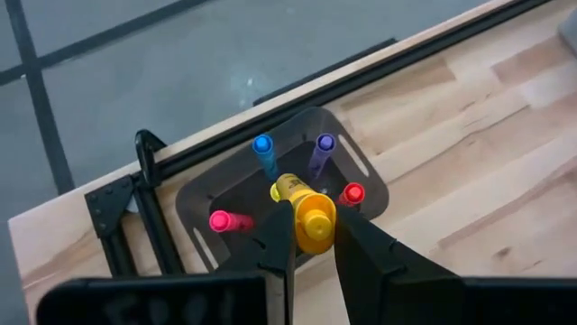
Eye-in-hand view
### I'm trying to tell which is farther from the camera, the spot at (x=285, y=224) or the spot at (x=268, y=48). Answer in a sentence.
That would be the spot at (x=268, y=48).

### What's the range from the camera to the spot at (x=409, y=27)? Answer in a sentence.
The depth is 140.6cm.

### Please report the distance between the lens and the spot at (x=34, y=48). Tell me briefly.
Looks like 143.3cm.

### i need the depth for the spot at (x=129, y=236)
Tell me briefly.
Somewhere near 37.3cm.

